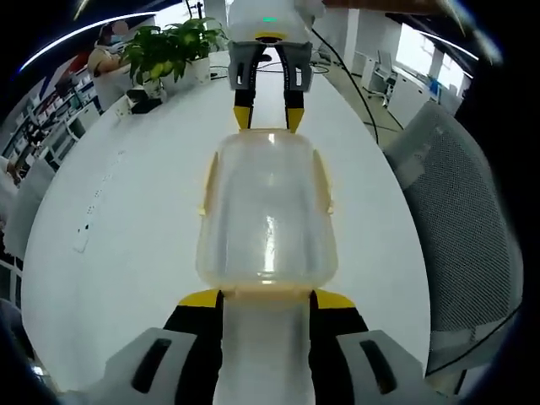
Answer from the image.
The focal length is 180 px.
1. In terms of distance from the camera, does the spot at pixel (366,88) exceed the spot at pixel (118,187)?
yes
2. Depth check: which is nearer the camera, the spot at pixel (295,106) or the spot at pixel (177,151)?
the spot at pixel (295,106)
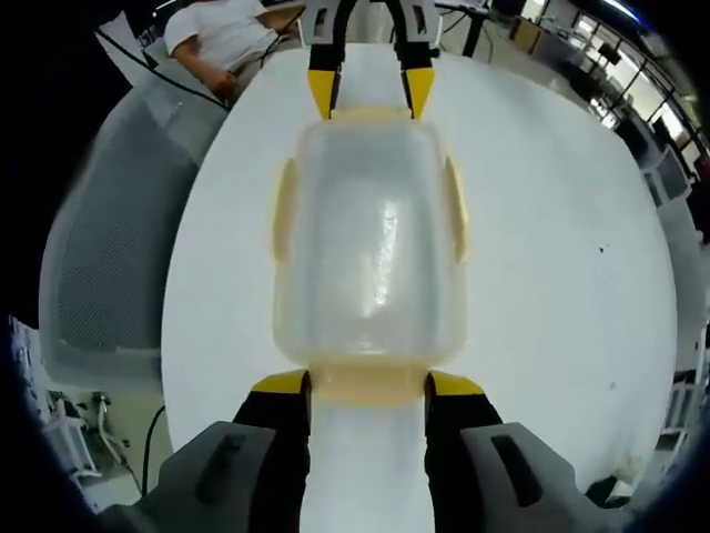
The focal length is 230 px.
3. In terms of distance from the camera, does the spot at pixel (221,167) exceed the spot at pixel (192,400)?
yes
4. Depth check: which is nearer the camera, the spot at pixel (389,370) or the spot at pixel (541,356)?
the spot at pixel (389,370)
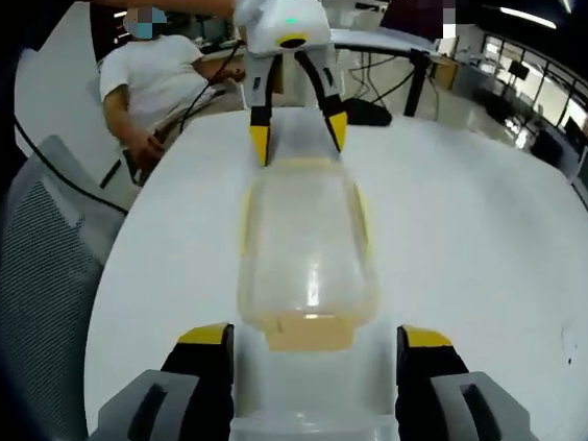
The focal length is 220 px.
5. In terms of distance from the camera, does the spot at pixel (158,215) exceed the spot at pixel (451,288)?
yes
6. Depth check: which is nearer the camera, the spot at pixel (403,108) or the spot at pixel (229,187)?
the spot at pixel (229,187)
